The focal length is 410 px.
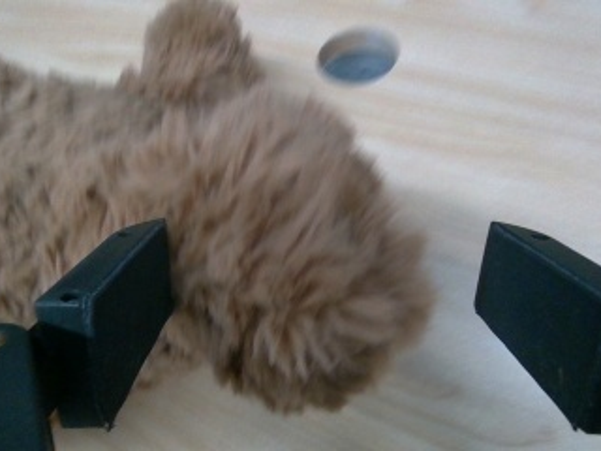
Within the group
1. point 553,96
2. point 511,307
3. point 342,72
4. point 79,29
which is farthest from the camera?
point 79,29

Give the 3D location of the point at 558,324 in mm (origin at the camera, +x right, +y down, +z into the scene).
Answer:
(47, 18, 77)

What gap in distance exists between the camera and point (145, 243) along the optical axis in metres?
0.09

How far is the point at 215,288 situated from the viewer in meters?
0.10

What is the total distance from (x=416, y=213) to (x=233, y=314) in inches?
5.15

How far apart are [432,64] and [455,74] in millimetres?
15

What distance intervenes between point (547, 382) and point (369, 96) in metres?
0.20

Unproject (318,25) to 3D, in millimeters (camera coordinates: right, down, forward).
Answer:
(12, -141, 287)

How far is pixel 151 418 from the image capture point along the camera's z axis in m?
0.18

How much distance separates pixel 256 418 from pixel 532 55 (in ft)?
0.82

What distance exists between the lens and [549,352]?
80 millimetres

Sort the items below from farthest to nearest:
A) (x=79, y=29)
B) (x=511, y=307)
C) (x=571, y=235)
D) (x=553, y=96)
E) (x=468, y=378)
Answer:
(x=79, y=29), (x=553, y=96), (x=571, y=235), (x=468, y=378), (x=511, y=307)

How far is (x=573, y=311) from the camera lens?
7.3cm

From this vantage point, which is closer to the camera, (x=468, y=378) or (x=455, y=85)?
(x=468, y=378)

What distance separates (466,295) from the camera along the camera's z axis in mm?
184

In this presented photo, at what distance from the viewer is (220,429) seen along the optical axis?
0.17 m

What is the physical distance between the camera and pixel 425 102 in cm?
24.0

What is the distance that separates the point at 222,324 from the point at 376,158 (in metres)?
0.15

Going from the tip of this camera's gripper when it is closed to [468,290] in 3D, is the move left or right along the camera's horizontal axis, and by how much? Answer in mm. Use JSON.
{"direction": "right", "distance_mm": 71}

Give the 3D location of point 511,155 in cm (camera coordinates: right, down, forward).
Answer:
(10.9, -3.6, 21.5)

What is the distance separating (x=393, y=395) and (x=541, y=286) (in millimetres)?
106

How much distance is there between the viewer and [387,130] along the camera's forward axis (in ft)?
0.77

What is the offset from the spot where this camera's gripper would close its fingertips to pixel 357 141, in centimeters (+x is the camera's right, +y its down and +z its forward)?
(2.8, -5.4, 12.1)

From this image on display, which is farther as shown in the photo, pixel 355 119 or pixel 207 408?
pixel 355 119

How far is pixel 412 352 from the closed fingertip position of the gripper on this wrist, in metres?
0.09

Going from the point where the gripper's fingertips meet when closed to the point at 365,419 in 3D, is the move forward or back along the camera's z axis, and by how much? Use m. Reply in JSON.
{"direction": "forward", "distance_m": 0.054}
